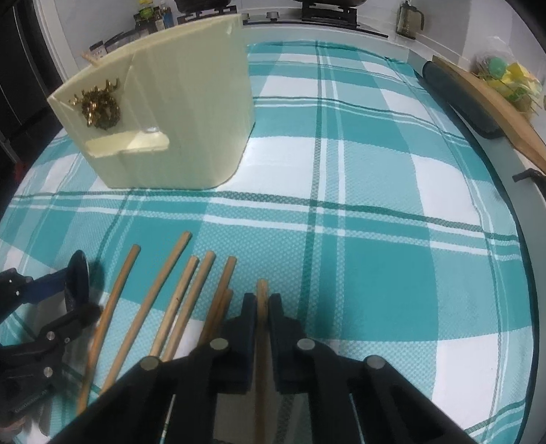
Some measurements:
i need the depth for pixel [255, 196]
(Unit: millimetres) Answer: about 173mm
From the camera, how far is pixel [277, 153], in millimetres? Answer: about 199mm
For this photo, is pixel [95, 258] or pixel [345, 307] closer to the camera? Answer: pixel [345, 307]
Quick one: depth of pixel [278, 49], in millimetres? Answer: about 413mm
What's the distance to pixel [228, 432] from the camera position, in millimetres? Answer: about 85mm
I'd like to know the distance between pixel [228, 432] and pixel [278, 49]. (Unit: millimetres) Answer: about 619mm
